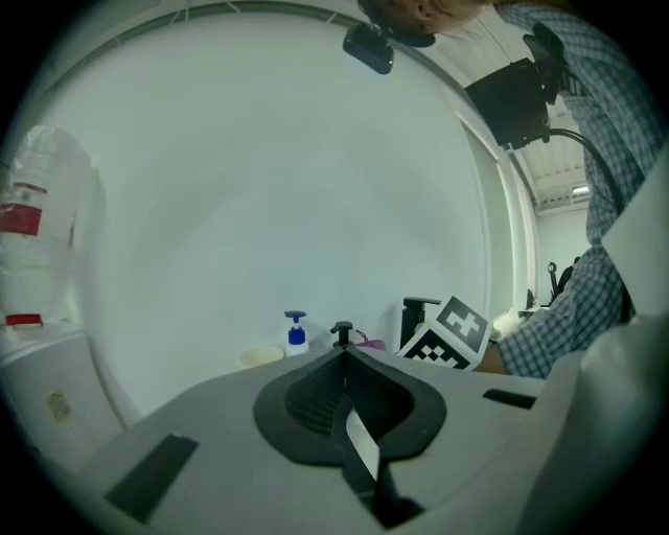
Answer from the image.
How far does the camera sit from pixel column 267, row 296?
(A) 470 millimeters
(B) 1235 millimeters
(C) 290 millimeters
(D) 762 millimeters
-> (C)
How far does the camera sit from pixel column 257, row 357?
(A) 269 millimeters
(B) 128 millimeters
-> (A)
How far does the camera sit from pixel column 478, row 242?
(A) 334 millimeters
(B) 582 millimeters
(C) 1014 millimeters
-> (B)
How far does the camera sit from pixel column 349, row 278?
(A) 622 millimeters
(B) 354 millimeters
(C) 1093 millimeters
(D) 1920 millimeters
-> (B)
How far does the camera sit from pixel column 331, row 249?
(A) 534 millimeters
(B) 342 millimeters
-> (B)
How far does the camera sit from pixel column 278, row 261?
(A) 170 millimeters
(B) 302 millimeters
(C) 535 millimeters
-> (B)
